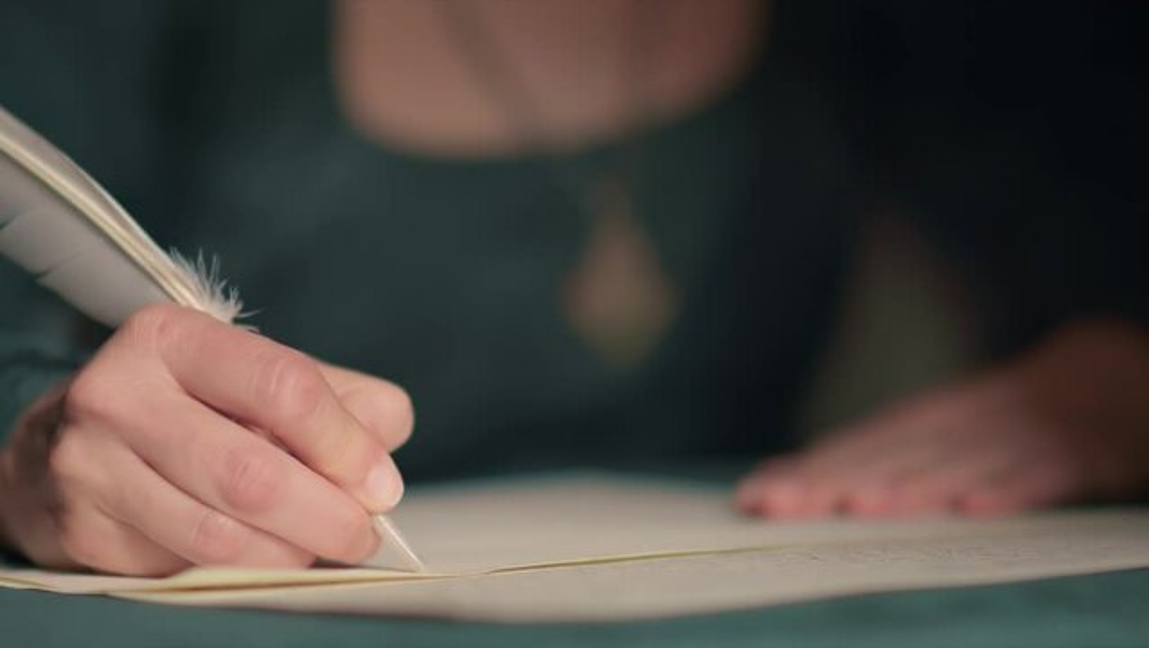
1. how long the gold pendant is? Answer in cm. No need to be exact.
approx. 6 cm
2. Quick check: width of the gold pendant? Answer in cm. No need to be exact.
approx. 4 cm
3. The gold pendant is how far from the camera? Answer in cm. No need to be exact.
approx. 61 cm
